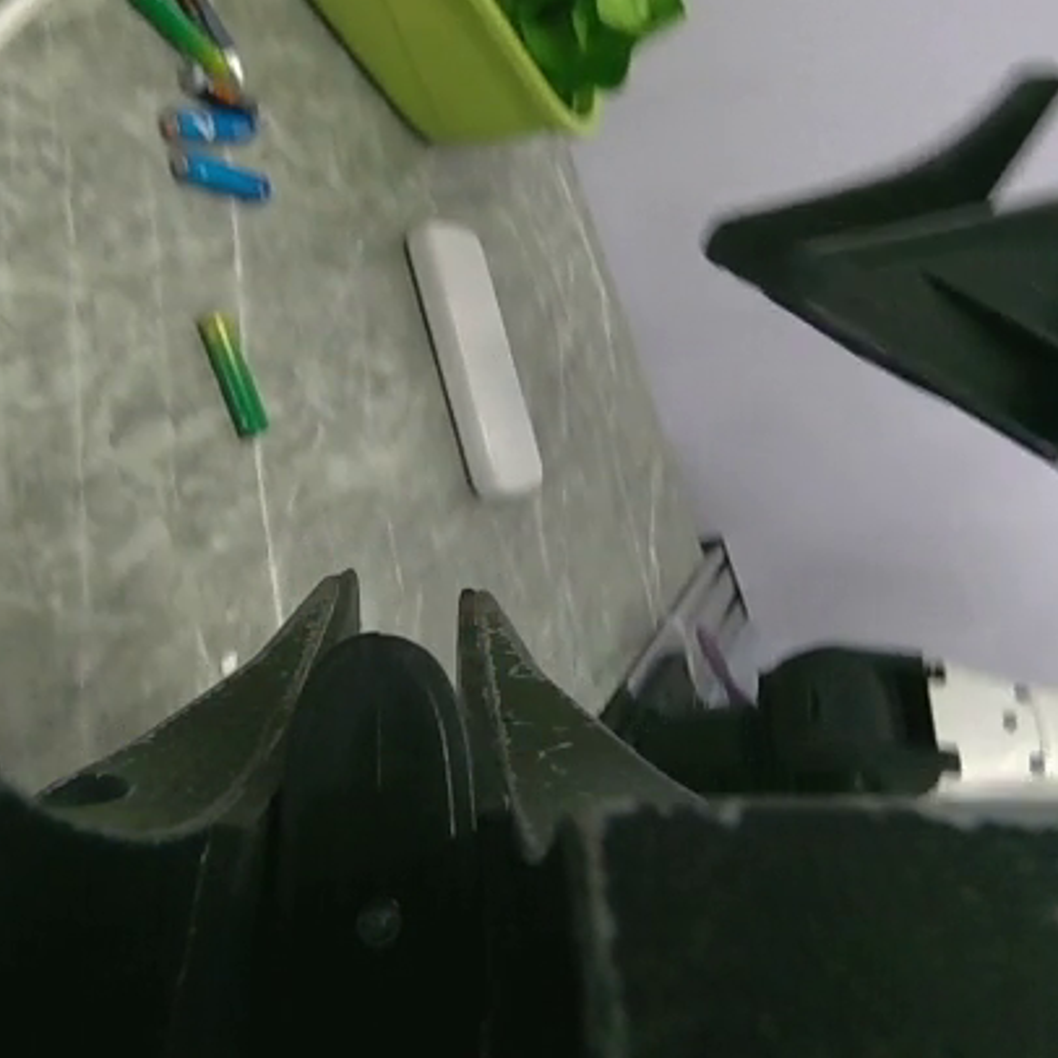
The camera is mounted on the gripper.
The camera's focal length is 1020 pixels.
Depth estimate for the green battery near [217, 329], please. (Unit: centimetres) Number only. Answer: 34.1
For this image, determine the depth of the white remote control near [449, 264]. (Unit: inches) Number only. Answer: 19.0
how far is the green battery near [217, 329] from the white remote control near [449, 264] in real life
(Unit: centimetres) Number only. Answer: 17.0
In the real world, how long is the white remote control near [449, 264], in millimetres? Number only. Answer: 135
